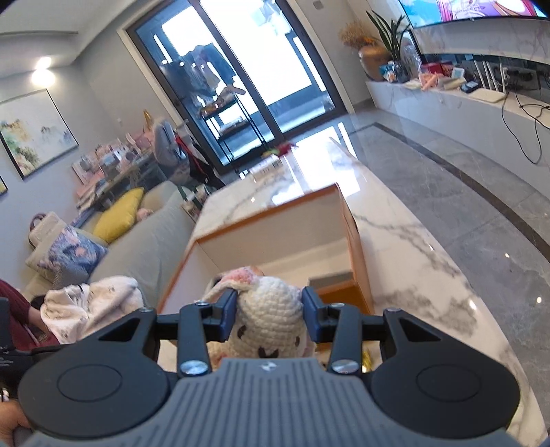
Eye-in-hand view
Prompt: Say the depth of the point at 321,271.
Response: around 17.3 inches

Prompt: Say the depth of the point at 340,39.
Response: around 82.7 inches

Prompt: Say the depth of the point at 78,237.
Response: around 49.8 inches

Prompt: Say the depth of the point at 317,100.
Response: around 110.2 inches

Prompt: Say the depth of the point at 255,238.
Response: around 19.5 inches

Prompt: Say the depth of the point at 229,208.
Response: around 35.2 inches

